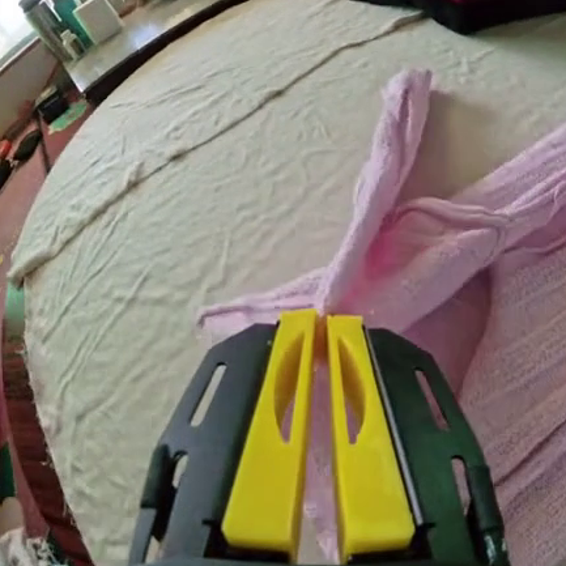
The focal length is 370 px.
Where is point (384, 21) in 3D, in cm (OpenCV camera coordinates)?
(15.6, -44.0, 51.4)

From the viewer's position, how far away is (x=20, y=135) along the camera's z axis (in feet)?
3.62

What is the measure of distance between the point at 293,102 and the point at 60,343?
15.89 inches

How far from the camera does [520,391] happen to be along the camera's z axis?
7.36 inches

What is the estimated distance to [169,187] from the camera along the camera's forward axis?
44.0 cm

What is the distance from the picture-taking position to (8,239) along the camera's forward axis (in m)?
0.73

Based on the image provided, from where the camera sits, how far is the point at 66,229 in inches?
18.89

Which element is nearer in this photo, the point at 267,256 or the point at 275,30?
the point at 267,256

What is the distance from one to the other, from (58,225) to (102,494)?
393 millimetres

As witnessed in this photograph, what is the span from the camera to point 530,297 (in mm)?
214

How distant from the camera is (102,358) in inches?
13.41

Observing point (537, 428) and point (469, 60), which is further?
point (469, 60)

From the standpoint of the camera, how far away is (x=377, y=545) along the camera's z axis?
0.06 m

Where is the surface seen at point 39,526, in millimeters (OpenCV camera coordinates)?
(-336, 309, 363)

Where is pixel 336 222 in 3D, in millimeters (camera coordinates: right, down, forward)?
(47, -54, 326)

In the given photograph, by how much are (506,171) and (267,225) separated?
22.8 centimetres

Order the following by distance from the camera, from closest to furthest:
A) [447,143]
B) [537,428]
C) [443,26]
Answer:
[537,428] < [447,143] < [443,26]

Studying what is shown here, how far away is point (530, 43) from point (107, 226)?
2.084 ft

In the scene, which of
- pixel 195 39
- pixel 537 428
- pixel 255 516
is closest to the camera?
pixel 255 516

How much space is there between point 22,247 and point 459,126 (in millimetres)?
637

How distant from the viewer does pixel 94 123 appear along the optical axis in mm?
659

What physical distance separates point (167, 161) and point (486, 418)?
46.4cm

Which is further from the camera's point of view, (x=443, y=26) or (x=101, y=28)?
(x=101, y=28)
